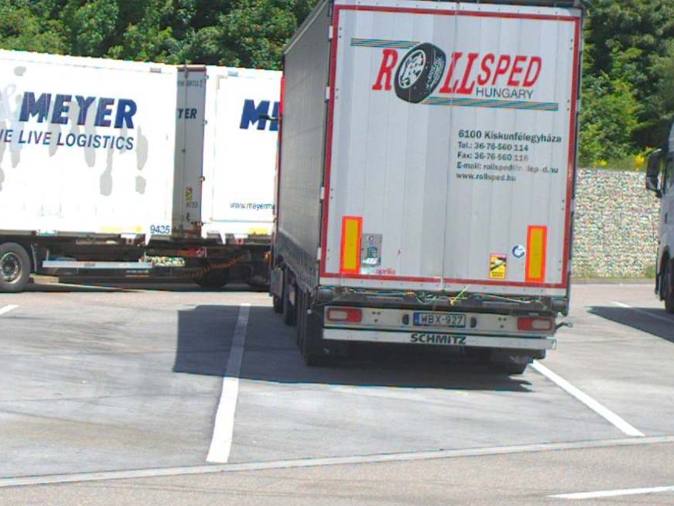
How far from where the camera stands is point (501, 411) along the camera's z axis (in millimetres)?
24369

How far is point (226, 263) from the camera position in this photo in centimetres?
4867

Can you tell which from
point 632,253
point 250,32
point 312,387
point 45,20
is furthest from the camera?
point 632,253

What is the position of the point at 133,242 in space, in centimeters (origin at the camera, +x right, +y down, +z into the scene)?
(-356, -18, 4667)

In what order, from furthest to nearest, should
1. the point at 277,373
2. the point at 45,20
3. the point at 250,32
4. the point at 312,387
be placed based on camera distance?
the point at 250,32, the point at 45,20, the point at 277,373, the point at 312,387

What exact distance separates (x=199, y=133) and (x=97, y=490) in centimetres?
3151

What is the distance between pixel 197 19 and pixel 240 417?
38072 millimetres

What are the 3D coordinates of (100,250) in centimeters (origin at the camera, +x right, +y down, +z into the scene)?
(-414, -4, 4658)

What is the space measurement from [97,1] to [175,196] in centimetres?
1072

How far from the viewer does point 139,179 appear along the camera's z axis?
46.3 m

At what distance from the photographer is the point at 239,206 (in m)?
48.1

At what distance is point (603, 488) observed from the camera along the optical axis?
17302 millimetres

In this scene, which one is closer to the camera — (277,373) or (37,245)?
(277,373)

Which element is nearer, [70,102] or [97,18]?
[70,102]

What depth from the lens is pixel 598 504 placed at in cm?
1604

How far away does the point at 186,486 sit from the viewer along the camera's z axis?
17.0 meters

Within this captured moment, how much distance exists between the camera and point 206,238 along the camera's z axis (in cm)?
4863

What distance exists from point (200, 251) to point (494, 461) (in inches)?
1126

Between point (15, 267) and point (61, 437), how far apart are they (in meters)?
24.5

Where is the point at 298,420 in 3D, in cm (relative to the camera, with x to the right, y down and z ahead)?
(-32, 140, 2241)

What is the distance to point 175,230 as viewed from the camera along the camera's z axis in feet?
154

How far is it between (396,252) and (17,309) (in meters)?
12.5

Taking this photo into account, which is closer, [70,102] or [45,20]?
[70,102]
